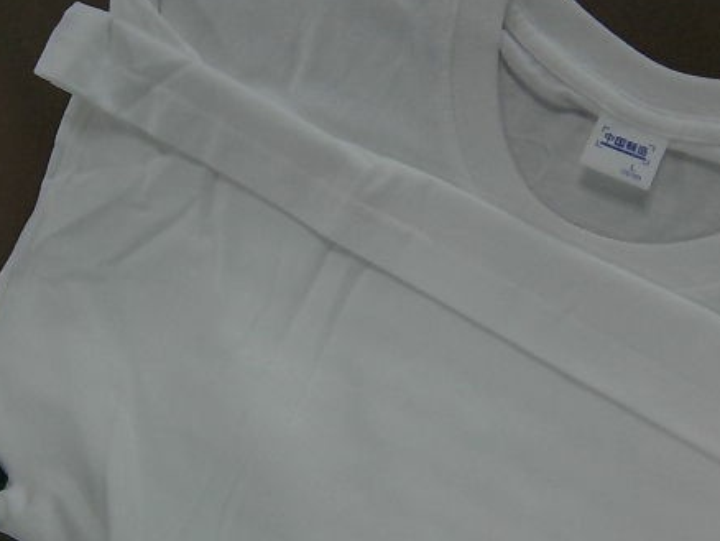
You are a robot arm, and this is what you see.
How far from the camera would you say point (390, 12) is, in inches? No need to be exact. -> 14 in from the camera.
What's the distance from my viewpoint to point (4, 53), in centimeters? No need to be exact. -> Somewhere near 38 cm.
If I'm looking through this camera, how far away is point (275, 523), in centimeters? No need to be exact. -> Maybe 37 cm.
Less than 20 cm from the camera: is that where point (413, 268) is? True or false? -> False
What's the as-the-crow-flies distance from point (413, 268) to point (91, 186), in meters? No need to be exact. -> Close to 0.16 m.
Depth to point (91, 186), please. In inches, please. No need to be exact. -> The depth is 15 in.
